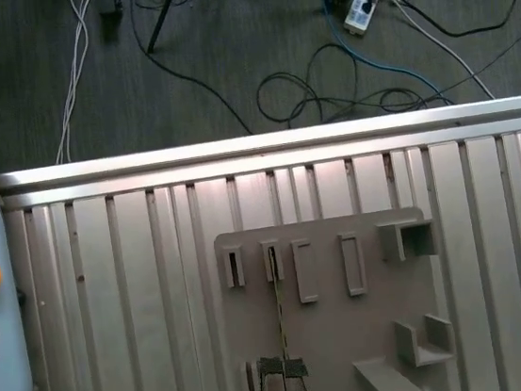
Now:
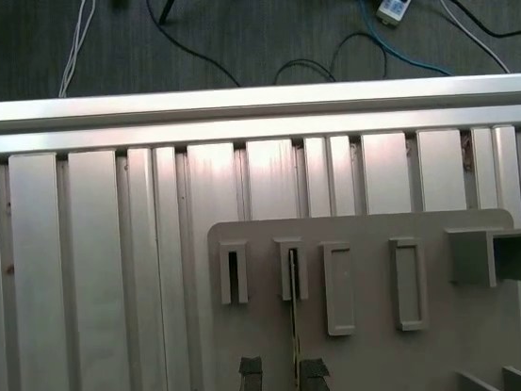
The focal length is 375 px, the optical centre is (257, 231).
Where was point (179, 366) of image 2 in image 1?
[202, 334]
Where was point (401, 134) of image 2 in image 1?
[341, 160]
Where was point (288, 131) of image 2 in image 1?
[262, 166]
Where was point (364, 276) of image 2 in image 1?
[322, 261]
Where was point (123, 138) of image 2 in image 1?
[149, 181]
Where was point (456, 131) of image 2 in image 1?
[379, 155]
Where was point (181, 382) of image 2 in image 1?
[205, 344]
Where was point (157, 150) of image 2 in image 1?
[174, 187]
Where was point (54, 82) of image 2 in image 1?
[57, 114]
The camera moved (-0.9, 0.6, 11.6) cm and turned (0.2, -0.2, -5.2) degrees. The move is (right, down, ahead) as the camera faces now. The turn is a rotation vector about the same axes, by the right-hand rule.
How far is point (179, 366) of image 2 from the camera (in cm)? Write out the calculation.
In image 1: (202, 334)
Lens distortion: small
Corrected for the turn = (202, 334) rotated by (-0.2, 0.2, 5.2) degrees = (194, 330)
Disparity in y = 330 − 366 = -36 px
Pixels from centre = 330 − 231 = 99 px
Depth = (focal length × move down − pixels from centre × move ahead) / disparity = (375 × 0.6 − 99 × 11.6) / (-36) = (225 − 1148.4) / (-36) = -923.4 / (-36) = 25.6 cm
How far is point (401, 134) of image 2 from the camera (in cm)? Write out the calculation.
In image 1: (341, 160)
Lens distortion: small
Corrected for the turn = (341, 160) rotated by (-0.2, 0.2, 5.2) degrees = (348, 169)
Disparity in x = 348 − 401 = -53 px
Pixels from centre = 348 − 257 = 91 px
Depth = (focal length × move right − pixels from centre × move ahead) / disparity = (375 × (-0.9) − 91 × 11.6) / (-53) = (-337.5 − 1055.6) / (-53) = -1393.1 / (-53) = 26.3 cm
